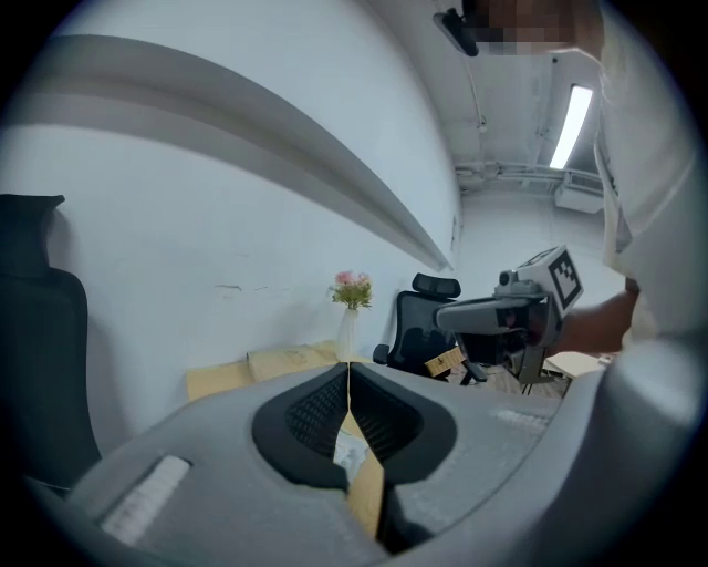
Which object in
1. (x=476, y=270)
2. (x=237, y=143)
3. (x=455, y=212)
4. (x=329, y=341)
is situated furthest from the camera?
(x=476, y=270)

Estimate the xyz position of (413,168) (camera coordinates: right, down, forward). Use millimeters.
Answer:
(379, -709, 911)

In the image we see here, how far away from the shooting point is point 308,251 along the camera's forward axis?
62.8 cm

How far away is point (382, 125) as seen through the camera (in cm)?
60.3

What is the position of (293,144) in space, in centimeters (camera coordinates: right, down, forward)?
(-21.0, -48.0, 47.4)

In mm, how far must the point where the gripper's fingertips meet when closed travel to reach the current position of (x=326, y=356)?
594

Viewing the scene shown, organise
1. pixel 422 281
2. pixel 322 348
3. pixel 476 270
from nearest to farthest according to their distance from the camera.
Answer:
pixel 322 348, pixel 422 281, pixel 476 270

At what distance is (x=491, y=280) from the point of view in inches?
111.61

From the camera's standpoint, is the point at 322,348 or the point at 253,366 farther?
the point at 322,348

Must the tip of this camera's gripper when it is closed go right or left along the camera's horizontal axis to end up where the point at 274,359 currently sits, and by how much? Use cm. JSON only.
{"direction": "left", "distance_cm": 25.5}

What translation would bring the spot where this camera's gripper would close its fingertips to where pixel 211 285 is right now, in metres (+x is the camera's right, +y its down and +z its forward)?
(-0.404, -0.040, 0.275)

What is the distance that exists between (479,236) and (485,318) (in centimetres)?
398.8

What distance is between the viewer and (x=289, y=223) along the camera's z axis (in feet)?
1.79

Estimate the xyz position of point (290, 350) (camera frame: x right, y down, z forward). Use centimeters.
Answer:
(-22.1, 24.7, 54.0)

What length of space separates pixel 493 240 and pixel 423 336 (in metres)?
3.19

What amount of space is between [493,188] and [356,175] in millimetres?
4045

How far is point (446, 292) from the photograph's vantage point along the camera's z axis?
1200 millimetres

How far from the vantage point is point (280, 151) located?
458mm

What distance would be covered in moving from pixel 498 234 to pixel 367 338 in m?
3.66

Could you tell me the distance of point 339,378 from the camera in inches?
3.47

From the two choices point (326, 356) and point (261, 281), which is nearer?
point (261, 281)

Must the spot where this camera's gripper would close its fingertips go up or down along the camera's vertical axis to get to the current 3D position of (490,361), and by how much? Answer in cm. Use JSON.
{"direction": "down", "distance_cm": 5.7}

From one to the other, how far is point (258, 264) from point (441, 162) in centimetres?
218.6

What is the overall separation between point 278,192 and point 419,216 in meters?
0.94

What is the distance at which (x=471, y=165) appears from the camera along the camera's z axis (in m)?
2.27

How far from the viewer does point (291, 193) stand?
52.9 cm

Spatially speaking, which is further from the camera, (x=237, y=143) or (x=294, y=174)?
(x=294, y=174)
